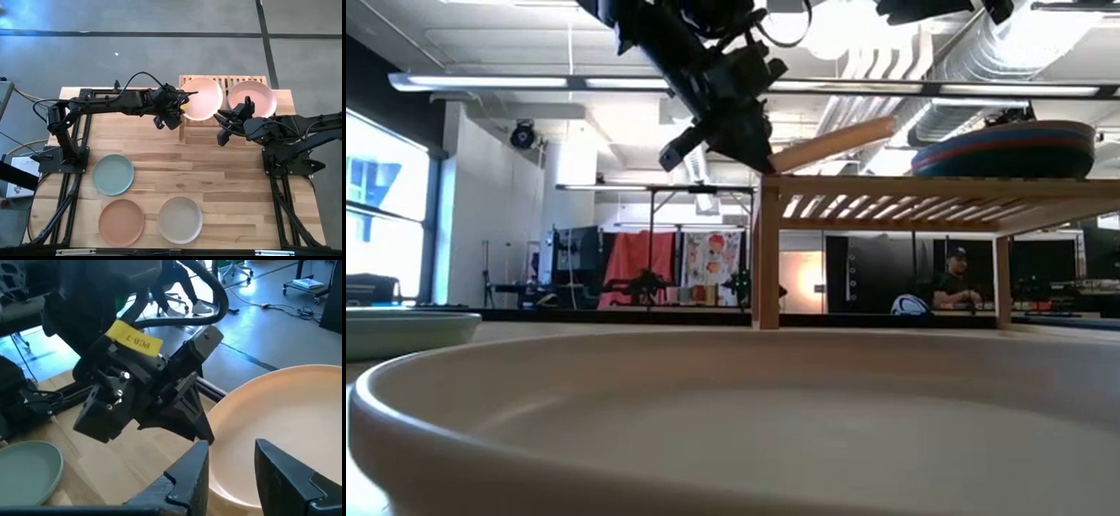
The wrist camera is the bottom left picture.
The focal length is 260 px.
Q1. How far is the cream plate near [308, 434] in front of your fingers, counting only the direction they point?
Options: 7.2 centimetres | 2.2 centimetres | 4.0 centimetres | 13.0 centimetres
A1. 13.0 centimetres

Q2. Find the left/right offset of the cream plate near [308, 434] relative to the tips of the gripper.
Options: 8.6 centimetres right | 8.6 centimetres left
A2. 8.6 centimetres right

